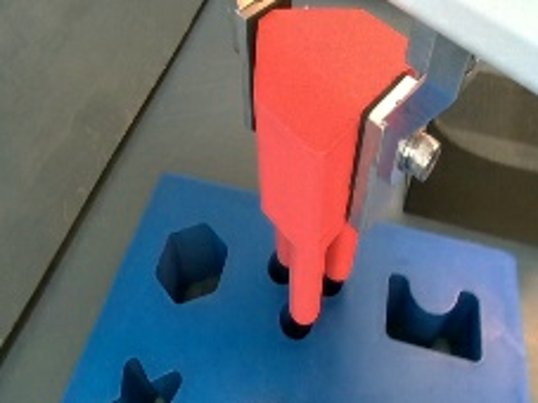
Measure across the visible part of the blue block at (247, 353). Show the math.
Physical size: about 23.2 cm
Opposite edges: (86, 353), (524, 353)
Size in pixels = 524 - 86 = 438 px
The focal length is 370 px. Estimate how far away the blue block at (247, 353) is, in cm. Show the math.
Depth = focal length * physical size / size in pixels = 370 * 23.2 / 438 = 19.6 cm
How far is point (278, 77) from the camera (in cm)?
12.3
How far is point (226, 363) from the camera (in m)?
0.19
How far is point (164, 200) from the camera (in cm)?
24.2
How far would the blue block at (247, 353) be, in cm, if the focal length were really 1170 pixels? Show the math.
Depth = focal length * physical size / size in pixels = 1170 * 23.2 / 438 = 62.0 cm
